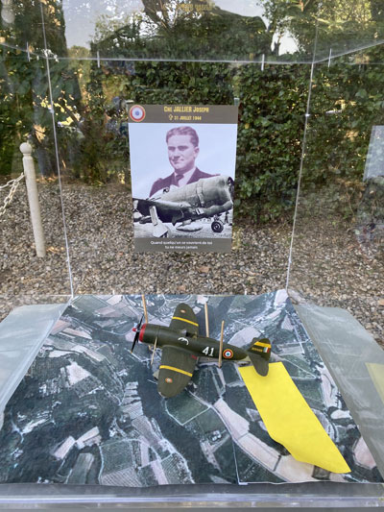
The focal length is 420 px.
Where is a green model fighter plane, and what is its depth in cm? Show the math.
Position in the image: (191, 349)
Edges: (132, 345), (270, 355)
Size in the image = sqrt((270 - 132)^2 + (355 - 345)^2) = 138 px
Real size ≈ 22.3 cm
Depth = focal length * real size / size in the image = 420 * 22.3 / 138 = 67.9 cm
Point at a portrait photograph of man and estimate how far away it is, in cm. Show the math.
Position in the image: (182, 182)
Edges: (180, 246), (184, 123)
Size in the image = sqrt((184 - 180)^2 + (246 - 123)^2) = 123 px
Real size ≈ 24.7 cm
Depth = focal length * real size / size in the image = 420 * 24.7 / 123 = 84.3 cm
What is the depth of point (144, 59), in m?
0.784
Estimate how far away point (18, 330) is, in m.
0.702
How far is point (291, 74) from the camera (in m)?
0.806
